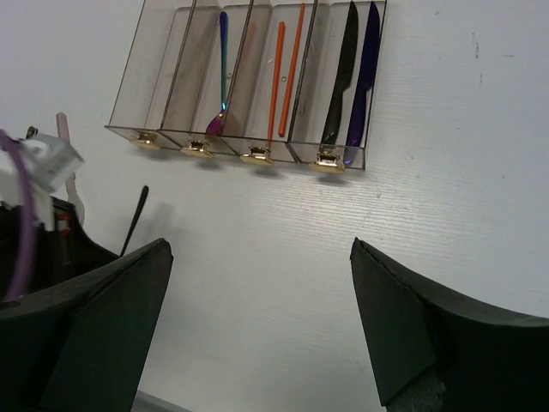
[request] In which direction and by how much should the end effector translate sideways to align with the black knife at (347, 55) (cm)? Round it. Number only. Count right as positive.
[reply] +10
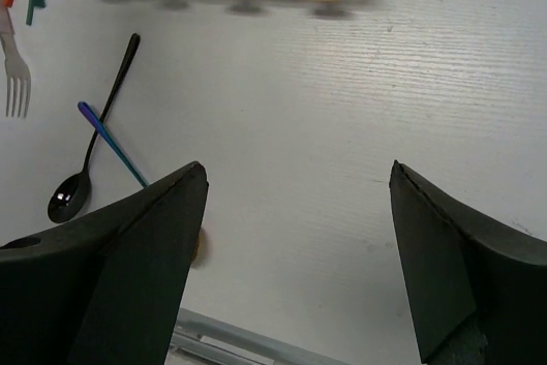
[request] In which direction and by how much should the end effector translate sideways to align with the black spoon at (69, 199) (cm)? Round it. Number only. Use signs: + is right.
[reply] -24
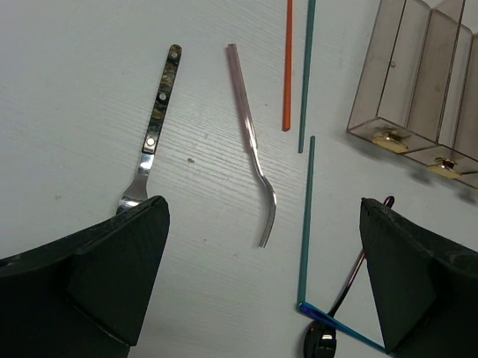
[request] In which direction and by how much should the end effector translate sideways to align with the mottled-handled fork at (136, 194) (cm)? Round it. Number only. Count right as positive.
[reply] -12
